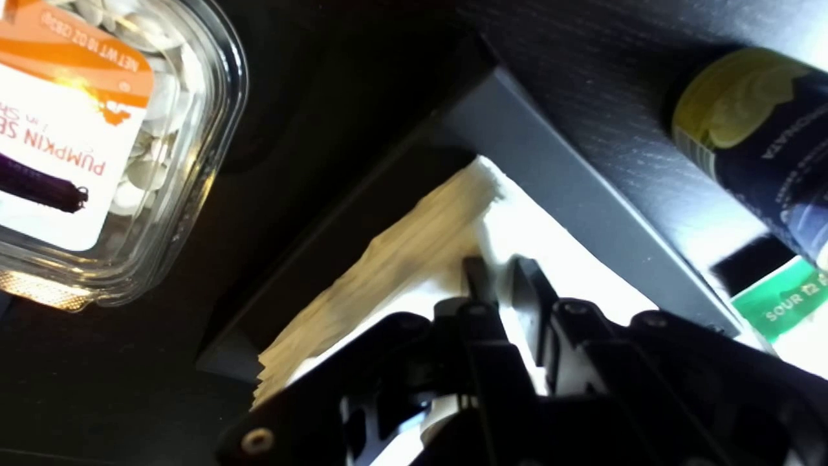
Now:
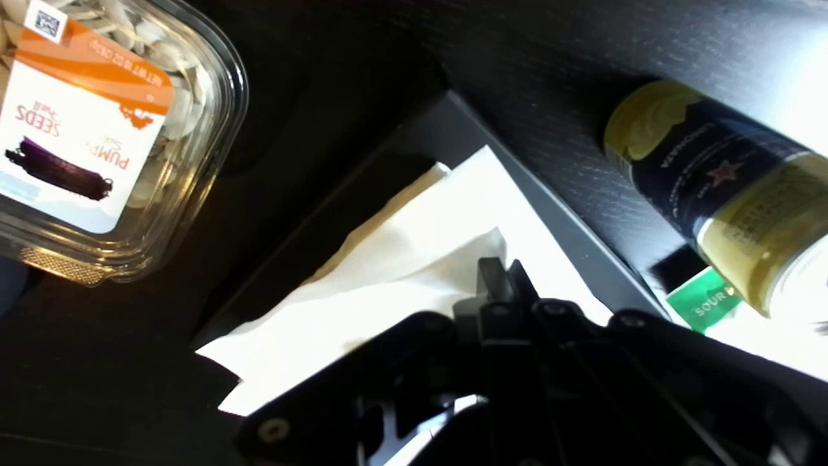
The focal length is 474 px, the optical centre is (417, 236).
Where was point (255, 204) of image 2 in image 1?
[263, 204]
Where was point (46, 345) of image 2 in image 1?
[41, 360]
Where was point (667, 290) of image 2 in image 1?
[732, 291]
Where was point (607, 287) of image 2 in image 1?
[670, 292]
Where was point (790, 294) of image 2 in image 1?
out of view
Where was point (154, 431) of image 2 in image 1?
[164, 444]
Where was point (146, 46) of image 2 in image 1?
[117, 21]
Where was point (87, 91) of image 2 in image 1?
[45, 80]
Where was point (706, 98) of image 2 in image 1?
[815, 70]
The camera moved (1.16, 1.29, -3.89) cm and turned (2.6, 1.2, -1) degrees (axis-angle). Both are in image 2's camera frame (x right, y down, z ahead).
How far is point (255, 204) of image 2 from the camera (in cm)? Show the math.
In image 1: (263, 204)
Lens distortion: small
With the camera's turn undone = (263, 204) rotated by (-2.6, -1.2, 1) degrees = (253, 223)
Disparity in y = 223 - 204 = 19 px
Pixels from centre = 223 - 236 = -13 px
Depth = (focal length · move down - pixels from centre · move ahead) / disparity = (474 · 1.29 - (-13) · (-3.89)) / 19 = (611.46 - 50.57) / 19 = 560.89 / 19 = 29.5 cm
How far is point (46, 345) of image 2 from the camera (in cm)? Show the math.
In image 1: (41, 360)
Lens distortion: small
With the camera's turn undone = (41, 360) rotated by (-2.6, -1.2, 1) degrees = (17, 379)
Disparity in y = 379 - 345 = 34 px
Pixels from centre = 379 - 236 = 143 px
Depth = (focal length · move down - pixels from centre · move ahead) / disparity = (474 · 1.29 - 143 · (-3.89)) / 34 = (611.46 - (-556.27)) / 34 = 1167.73 / 34 = 34.3 cm
